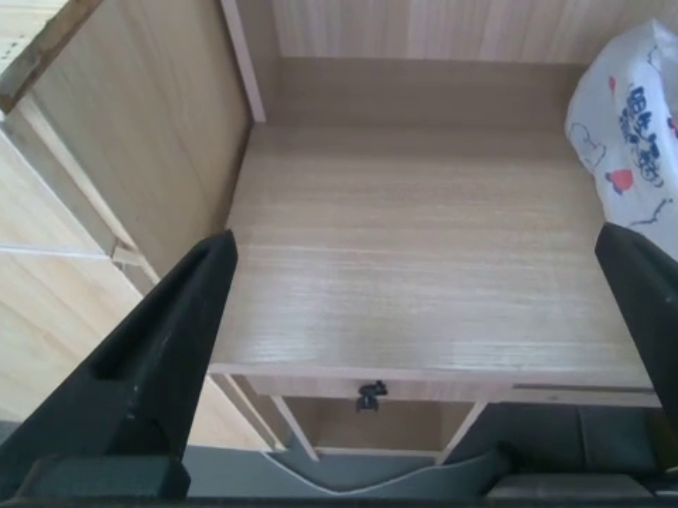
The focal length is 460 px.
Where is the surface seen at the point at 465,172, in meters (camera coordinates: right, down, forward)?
(0.143, -0.092, 0.532)

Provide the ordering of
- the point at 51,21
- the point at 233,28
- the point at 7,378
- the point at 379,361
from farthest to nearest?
the point at 7,378 > the point at 233,28 > the point at 379,361 > the point at 51,21

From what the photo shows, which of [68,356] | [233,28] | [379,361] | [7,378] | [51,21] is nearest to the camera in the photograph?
[51,21]

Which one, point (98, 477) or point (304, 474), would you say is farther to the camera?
point (304, 474)

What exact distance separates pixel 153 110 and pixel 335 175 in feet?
0.692

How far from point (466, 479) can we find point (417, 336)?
0.695 meters

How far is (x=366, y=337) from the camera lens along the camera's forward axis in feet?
1.389

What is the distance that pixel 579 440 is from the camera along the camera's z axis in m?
0.984

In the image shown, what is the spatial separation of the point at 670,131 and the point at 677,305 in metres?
0.388

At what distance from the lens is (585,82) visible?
1.710ft

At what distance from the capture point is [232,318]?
0.441 metres

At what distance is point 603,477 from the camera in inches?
37.15

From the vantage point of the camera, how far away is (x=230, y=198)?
55.2cm

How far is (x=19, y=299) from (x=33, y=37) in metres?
0.272

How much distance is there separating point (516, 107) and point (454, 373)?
0.369 meters

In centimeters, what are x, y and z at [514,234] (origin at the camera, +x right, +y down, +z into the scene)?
(18.2, -2.0, 48.0)

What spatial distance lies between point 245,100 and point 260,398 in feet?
1.472

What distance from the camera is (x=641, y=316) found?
4.06 inches

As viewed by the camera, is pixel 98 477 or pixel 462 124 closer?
pixel 98 477

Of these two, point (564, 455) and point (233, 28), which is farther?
point (564, 455)

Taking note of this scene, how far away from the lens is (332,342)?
422mm

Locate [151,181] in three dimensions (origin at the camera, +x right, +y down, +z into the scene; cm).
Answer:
(-15.0, -5.8, 39.0)

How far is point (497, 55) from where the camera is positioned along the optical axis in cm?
63.4
